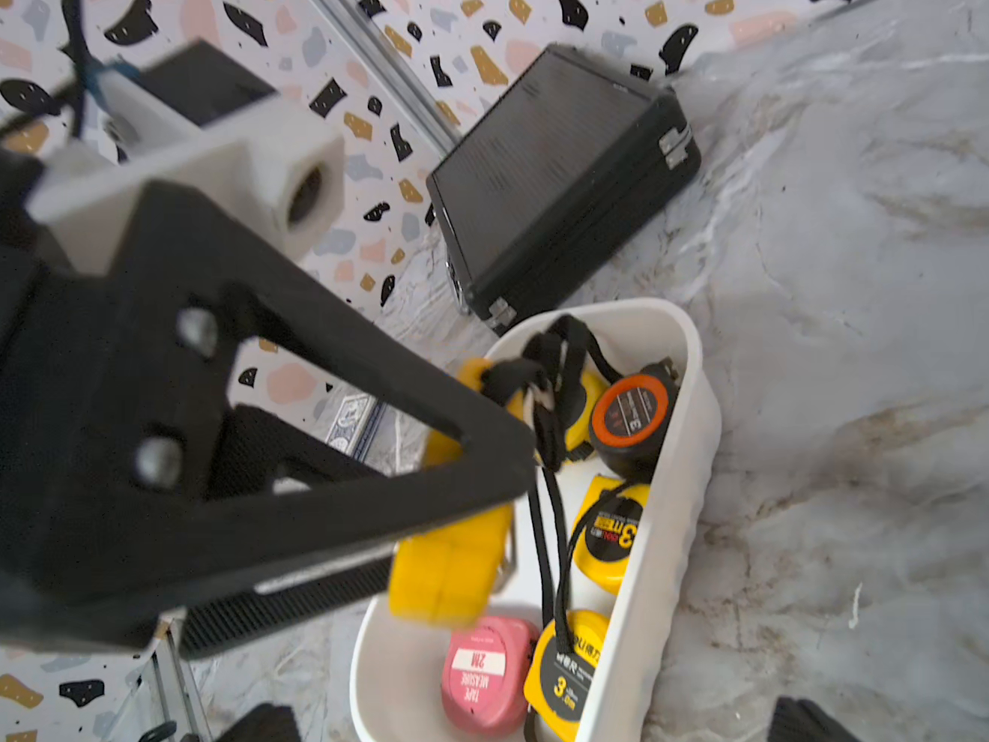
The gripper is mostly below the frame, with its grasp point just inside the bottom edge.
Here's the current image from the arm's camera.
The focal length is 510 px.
Q: Looking at the fingertips, which is closer: the black case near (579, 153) or the pink tape measure? Tell me briefly.
A: The nearer one: the pink tape measure.
